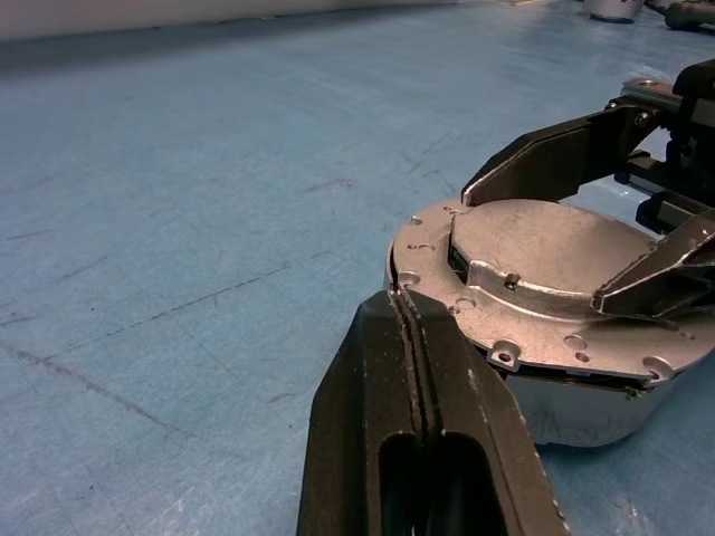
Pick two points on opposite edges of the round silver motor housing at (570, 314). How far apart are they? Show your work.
True size ~ 7.6 cm
Endpoints: (474, 208), (655, 407)
Apparent size = sqrt((655 - 474)**2 + (407 - 208)**2) = 269 px
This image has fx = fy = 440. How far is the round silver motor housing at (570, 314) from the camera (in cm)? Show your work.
Depth = focal length * true size / apparent size = 440 * 7.6 / 269 = 12.4 cm
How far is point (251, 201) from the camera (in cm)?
23.2
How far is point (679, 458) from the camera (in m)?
0.132
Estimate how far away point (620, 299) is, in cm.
10.8
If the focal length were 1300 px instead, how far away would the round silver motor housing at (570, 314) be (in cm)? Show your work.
Depth = focal length * true size / apparent size = 1300 * 7.6 / 269 = 36.7 cm
